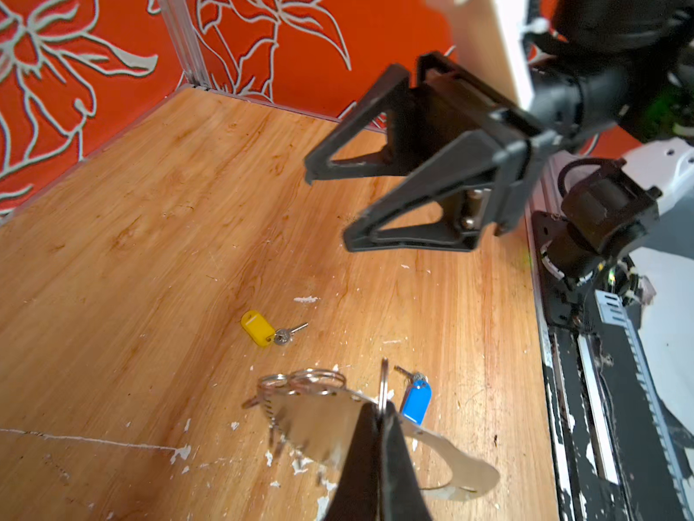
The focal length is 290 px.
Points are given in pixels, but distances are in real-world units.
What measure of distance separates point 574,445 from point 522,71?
34.5 cm

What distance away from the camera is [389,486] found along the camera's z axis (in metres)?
0.063

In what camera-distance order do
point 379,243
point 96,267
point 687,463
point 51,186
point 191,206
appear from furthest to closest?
point 51,186
point 191,206
point 96,267
point 687,463
point 379,243

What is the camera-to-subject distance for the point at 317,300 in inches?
14.70

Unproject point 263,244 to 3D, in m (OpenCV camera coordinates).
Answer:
(-0.113, -0.022, 0.421)

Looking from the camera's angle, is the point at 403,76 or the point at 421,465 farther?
the point at 421,465

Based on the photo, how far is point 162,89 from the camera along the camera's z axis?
25.24 inches

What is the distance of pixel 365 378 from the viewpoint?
0.321 m

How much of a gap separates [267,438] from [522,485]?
0.805ft

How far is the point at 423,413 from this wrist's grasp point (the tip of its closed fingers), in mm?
235

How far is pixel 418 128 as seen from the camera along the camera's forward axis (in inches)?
7.23

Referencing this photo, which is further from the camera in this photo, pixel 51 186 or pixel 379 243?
pixel 51 186

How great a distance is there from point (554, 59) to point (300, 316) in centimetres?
32.2

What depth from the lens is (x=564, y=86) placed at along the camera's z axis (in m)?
0.150

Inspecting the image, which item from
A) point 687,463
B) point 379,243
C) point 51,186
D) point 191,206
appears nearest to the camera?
point 379,243

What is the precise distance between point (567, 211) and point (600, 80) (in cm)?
22.3

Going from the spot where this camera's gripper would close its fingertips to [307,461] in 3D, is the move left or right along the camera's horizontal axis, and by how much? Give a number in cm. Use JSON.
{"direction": "left", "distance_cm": 4.4}

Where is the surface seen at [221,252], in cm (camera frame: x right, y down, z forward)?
(-16.6, -1.2, 41.2)

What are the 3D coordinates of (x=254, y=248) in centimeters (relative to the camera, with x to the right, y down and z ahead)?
(-12.4, -1.6, 41.7)

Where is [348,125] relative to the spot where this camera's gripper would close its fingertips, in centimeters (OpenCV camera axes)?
(-0.8, -12.0, 7.0)

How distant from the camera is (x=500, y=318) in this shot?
0.359m

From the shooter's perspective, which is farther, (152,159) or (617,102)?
(152,159)

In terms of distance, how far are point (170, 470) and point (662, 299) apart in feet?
2.057

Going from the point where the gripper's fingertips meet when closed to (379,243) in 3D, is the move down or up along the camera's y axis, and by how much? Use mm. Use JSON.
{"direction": "up", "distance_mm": 56}

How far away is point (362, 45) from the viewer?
1.822ft

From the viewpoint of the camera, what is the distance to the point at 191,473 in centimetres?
27.9

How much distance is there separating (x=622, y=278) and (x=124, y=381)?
64.1cm
